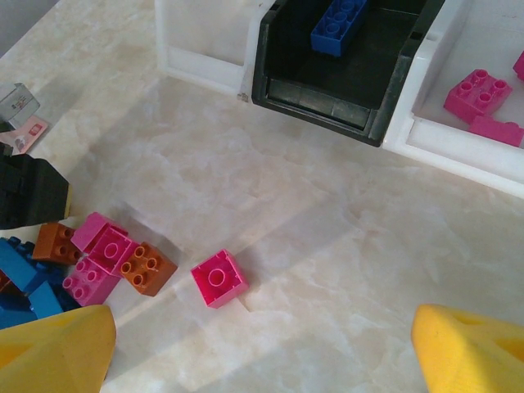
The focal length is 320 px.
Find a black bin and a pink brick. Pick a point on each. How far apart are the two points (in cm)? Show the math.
Black bin: at (327, 110), depth ≈ 25.7 cm
Pink brick: at (219, 279), depth ≈ 24.2 cm
Difference in the image plane ≈ 15.6 cm
Depth difference = 25.7 - 24.2 = 1.5 cm
Total distance = √(difference in the image plane² + depth difference²) = √(15.6² + 1.5²) = 15.7 cm
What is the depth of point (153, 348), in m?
0.251
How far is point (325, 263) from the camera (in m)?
0.246
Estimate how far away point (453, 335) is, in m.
0.075
